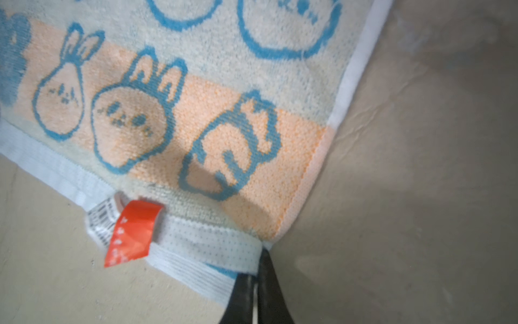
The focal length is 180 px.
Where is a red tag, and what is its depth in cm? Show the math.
Position in the image: (132, 238)
Edge pixels: (114, 230), (150, 241)
Span in pixels = √((150 - 114)² + (241 - 230)²) = 38 px
Physical span ≈ 1.8 cm
Depth = focal length × physical span / span in pixels = 180 × 1.8 / 38 = 8.5 cm
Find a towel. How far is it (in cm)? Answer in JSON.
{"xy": [182, 105], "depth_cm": 9.6}
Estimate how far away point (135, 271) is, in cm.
11.8
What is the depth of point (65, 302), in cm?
13.5
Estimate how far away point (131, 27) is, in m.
0.104
